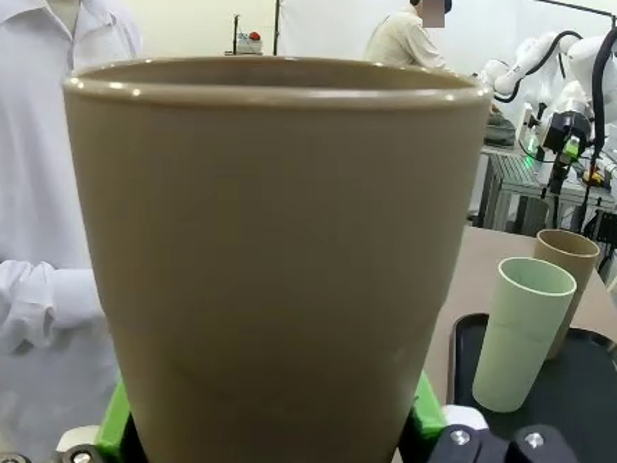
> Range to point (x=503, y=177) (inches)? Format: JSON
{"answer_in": 87.5}
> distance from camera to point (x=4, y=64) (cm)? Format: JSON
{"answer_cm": 43.9}
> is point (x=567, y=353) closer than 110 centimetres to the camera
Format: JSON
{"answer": true}
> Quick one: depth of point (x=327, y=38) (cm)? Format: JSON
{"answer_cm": 330.8}
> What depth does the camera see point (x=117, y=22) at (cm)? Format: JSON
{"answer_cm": 60.8}
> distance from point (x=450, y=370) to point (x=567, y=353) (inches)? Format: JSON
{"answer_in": 7.5}
